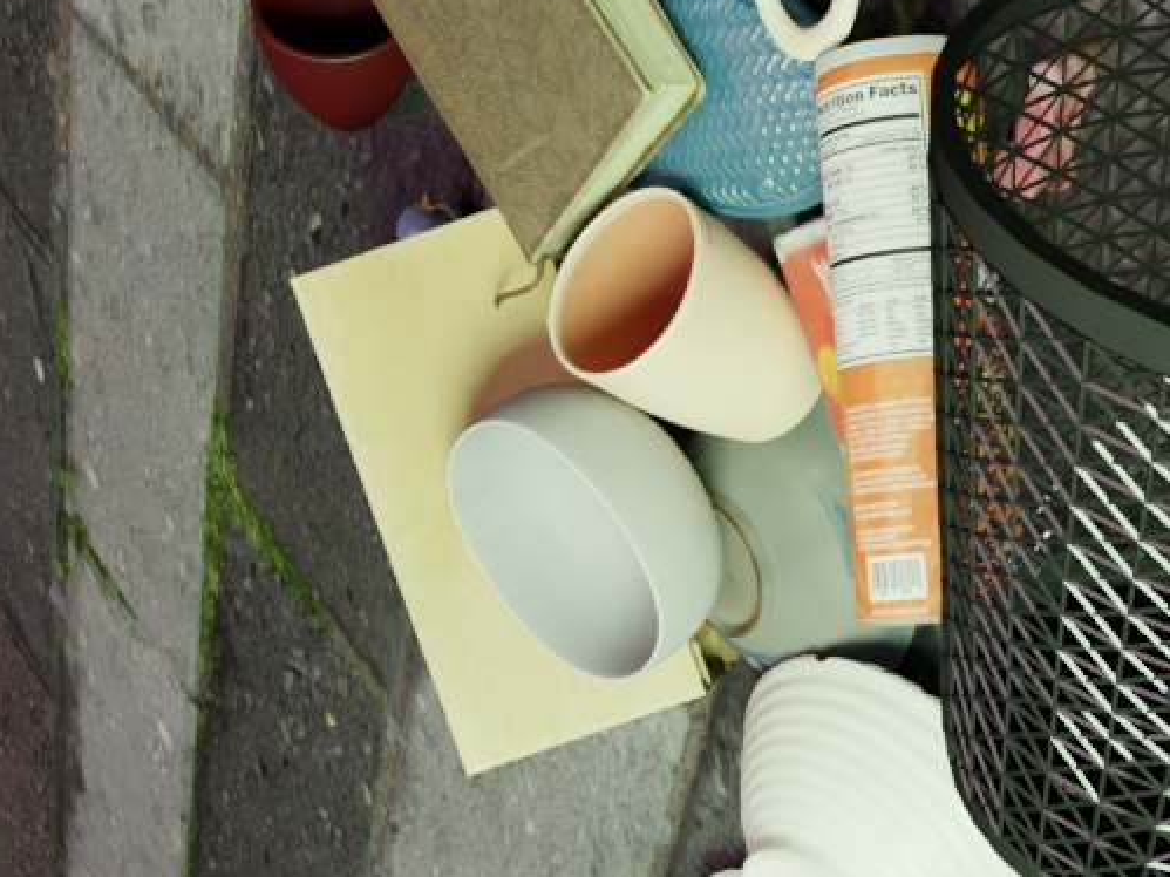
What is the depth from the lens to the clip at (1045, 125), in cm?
78.2
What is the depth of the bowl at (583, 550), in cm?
93.5
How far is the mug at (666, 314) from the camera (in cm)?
91.5
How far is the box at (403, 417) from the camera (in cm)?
102.5
